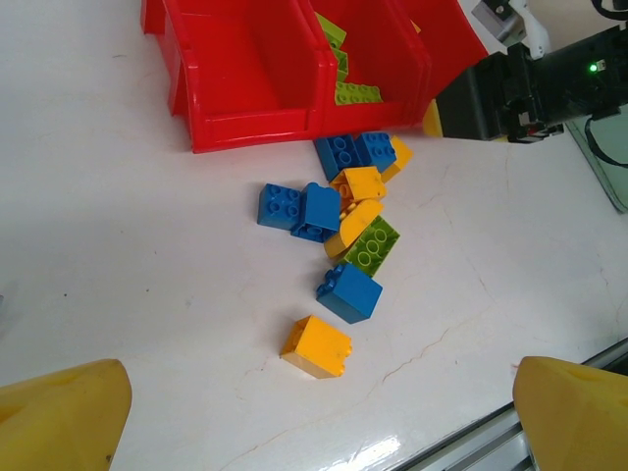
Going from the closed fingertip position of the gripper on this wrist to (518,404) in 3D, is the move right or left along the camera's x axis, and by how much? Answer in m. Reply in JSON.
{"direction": "right", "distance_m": 0.048}

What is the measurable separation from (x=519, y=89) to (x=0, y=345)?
0.40 metres

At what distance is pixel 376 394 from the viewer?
32.3 centimetres

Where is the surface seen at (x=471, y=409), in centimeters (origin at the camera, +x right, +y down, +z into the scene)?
(14.7, 16.4, 35.9)

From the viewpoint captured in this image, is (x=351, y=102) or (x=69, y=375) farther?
(x=351, y=102)

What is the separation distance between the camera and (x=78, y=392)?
0.250 feet

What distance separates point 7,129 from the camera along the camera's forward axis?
0.903 ft

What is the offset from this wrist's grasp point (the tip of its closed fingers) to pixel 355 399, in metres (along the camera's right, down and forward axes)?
(0.032, 0.100, 0.221)

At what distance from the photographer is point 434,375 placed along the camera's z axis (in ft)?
1.16

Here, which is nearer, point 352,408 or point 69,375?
point 69,375

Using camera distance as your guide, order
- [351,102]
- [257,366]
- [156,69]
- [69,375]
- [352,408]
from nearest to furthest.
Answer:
[69,375] → [257,366] → [352,408] → [156,69] → [351,102]

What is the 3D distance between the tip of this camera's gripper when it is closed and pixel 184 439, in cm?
20.9

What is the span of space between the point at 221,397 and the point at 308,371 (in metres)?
0.07

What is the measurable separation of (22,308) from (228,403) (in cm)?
14.7

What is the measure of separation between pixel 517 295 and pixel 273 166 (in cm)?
31.3

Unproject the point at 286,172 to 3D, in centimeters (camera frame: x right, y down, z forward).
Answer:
(-2.7, -5.9, 36.4)

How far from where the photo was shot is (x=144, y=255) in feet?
0.93

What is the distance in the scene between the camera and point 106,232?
279 mm

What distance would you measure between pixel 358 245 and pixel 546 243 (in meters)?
0.30

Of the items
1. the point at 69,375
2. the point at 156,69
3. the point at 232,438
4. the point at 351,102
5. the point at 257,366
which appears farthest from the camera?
the point at 351,102

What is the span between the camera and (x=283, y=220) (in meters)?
0.32

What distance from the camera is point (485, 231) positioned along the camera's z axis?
1.494 ft

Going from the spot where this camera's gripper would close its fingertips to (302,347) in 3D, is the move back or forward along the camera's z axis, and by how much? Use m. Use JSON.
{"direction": "forward", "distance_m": 0.185}

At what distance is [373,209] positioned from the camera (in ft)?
1.15

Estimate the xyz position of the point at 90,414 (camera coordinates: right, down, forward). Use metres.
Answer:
(-0.047, 0.038, 0.080)

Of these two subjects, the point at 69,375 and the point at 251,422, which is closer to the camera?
the point at 69,375

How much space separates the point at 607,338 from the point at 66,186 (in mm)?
613
